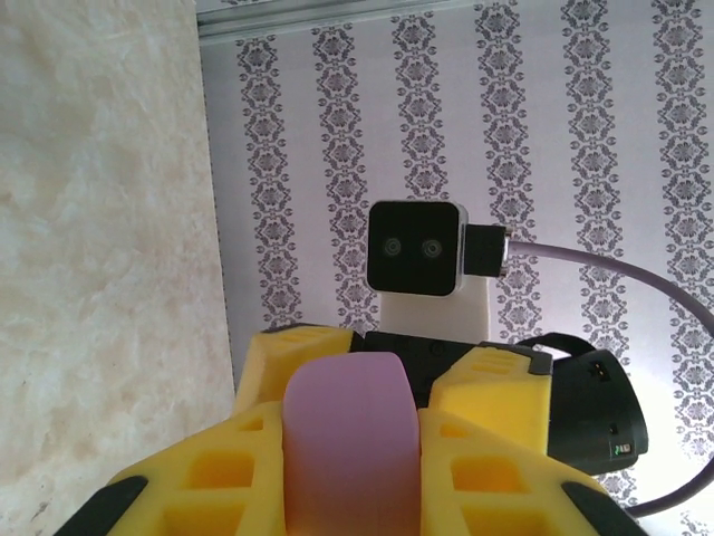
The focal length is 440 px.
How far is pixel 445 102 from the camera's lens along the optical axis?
0.723 metres

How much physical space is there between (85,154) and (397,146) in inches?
18.75

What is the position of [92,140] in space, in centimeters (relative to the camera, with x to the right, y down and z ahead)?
(-24.6, -12.5, 41.4)

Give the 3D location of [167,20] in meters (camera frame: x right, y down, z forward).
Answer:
(-0.246, -0.339, 0.587)

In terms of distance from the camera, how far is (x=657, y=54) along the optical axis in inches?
26.87

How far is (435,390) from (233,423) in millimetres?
48

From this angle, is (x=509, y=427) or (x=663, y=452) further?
(x=663, y=452)

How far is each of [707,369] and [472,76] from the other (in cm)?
60.9

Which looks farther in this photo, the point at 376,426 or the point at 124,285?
the point at 124,285

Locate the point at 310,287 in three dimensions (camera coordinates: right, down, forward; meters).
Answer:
(-0.067, 0.027, 0.763)

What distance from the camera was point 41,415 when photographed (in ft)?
1.081

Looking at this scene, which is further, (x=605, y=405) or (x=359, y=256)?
(x=359, y=256)

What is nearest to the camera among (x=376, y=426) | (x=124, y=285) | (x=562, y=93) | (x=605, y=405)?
(x=376, y=426)

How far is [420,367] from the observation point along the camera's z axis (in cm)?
18.0

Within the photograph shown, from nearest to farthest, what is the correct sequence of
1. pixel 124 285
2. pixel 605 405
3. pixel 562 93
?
pixel 605 405
pixel 124 285
pixel 562 93

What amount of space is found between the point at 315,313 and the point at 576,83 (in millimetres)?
570

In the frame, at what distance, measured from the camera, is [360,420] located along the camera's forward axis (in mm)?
76

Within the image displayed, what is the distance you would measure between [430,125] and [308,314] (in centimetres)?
37.9

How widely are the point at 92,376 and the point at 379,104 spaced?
0.583 meters

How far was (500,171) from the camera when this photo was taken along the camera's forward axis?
2.358 ft

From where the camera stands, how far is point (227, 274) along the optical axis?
774mm

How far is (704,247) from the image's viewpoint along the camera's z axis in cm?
69.2

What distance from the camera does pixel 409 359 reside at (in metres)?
0.184
